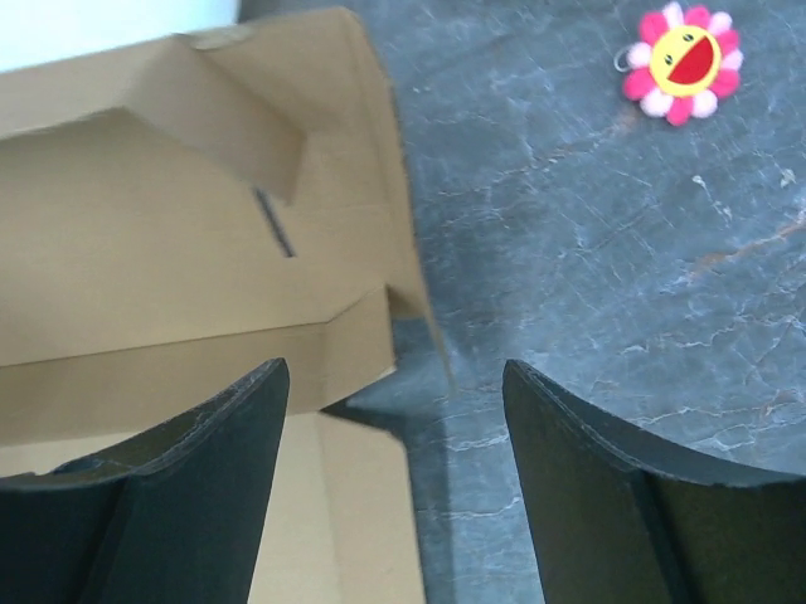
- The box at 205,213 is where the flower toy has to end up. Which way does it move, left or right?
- left
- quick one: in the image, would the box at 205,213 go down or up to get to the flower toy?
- up
